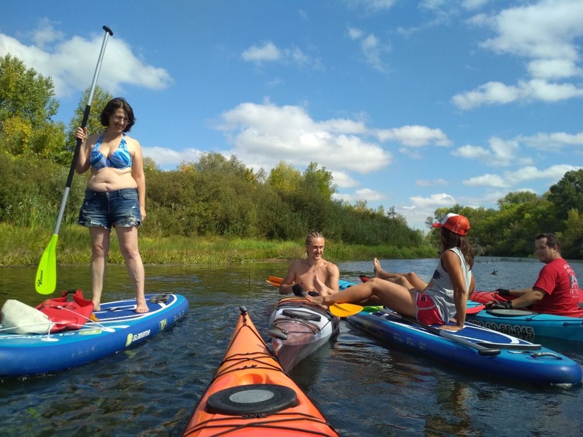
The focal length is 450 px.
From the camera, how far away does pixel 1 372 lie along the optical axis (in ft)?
10.7

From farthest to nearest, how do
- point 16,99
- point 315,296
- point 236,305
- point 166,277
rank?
point 16,99
point 166,277
point 236,305
point 315,296

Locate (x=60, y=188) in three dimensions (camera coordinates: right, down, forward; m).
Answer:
(-9.65, -1.25, 18.64)

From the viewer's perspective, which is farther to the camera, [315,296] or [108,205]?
[315,296]

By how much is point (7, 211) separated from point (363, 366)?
16.4 m

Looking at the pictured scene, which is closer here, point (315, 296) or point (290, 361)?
point (290, 361)

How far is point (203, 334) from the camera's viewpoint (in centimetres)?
523

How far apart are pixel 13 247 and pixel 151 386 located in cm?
1047

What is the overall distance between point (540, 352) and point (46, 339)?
166 inches

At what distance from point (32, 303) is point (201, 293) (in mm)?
2816

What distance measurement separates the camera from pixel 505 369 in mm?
3859

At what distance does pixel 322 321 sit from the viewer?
15.4ft

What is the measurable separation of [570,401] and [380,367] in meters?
1.55

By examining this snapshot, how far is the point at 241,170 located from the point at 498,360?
51161 millimetres

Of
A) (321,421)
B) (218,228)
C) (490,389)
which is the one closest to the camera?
(321,421)

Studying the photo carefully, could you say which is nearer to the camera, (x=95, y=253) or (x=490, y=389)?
(x=490, y=389)

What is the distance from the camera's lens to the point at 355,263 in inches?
864

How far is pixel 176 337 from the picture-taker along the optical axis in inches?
197

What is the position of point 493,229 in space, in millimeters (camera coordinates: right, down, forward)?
(33363, 1878, 73750)

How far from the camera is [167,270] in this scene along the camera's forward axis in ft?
42.7

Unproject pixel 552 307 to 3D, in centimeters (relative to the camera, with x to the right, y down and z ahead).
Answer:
(346, 118, 591)

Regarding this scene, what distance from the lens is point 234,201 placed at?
85.4 feet

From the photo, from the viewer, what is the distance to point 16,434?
8.61 ft
